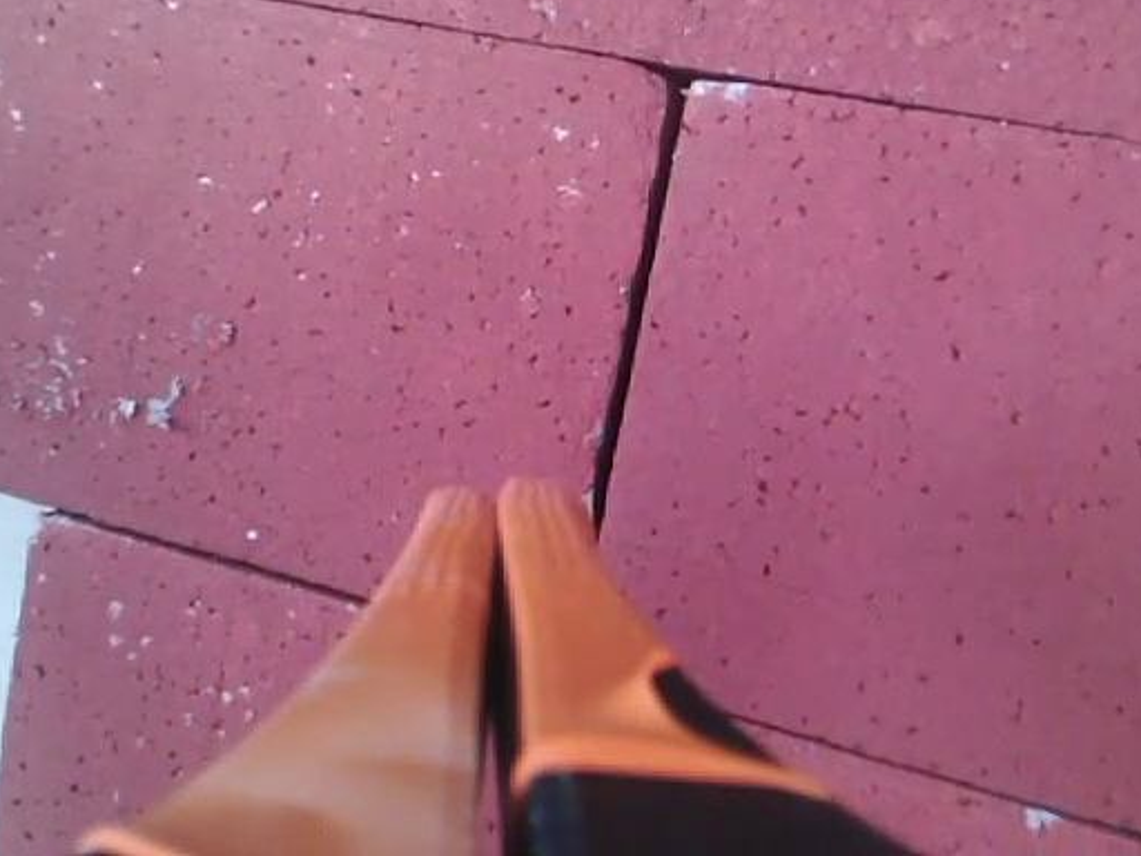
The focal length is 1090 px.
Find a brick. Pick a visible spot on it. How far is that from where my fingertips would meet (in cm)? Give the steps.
Where the fingertips would meet: pixel (500, 565), depth ≈ 12.0 cm
Brick: pixel (919, 467), depth ≈ 20.5 cm
Ahead = object depth − fingertip depth = 20.5 − 12.0 = 8.5 cm
Right of the fingertips ≈ 7.7 cm
Down from the fingertips ≈ 0.4 cm
Distance = √(ahead² + right² + down²) = √(8.5² + 7.7² + 0.4²) = 11.5 cm
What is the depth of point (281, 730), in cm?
7.2
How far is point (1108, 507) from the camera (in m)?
0.197
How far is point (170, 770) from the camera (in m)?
0.246
